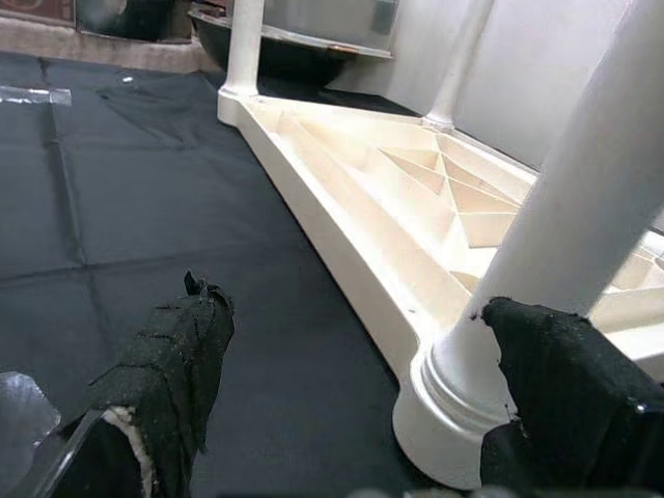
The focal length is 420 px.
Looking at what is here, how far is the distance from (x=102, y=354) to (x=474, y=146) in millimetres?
502

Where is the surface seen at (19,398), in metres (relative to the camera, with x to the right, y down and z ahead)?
(-0.113, 0.054, 0.150)

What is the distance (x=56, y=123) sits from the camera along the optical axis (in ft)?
1.238

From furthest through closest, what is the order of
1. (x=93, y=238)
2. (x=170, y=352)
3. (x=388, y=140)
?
(x=388, y=140) > (x=93, y=238) > (x=170, y=352)

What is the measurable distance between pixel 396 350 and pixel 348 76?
32.86 inches

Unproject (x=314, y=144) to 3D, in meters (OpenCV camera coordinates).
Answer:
(-0.020, -0.096, 0.395)

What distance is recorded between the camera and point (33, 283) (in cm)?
20.3

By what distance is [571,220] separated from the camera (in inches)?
5.08

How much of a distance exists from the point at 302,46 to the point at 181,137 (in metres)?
0.379

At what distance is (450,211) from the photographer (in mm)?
348

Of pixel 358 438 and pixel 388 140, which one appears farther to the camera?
pixel 388 140

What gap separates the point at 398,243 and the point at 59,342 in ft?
0.580

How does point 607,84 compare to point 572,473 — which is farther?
point 607,84

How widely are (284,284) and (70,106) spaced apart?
338mm

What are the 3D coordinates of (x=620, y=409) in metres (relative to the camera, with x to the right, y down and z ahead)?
(0.042, 0.024, 0.062)

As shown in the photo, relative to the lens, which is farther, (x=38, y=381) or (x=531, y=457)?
(x=38, y=381)

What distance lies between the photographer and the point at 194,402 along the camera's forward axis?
0.253ft

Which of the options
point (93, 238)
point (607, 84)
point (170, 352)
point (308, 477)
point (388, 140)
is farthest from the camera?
point (388, 140)

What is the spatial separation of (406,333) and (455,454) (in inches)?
2.28

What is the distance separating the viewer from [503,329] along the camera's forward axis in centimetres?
9.7

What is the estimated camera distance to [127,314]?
0.656 feet

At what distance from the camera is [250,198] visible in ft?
1.113

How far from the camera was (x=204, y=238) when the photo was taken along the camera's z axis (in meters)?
0.275
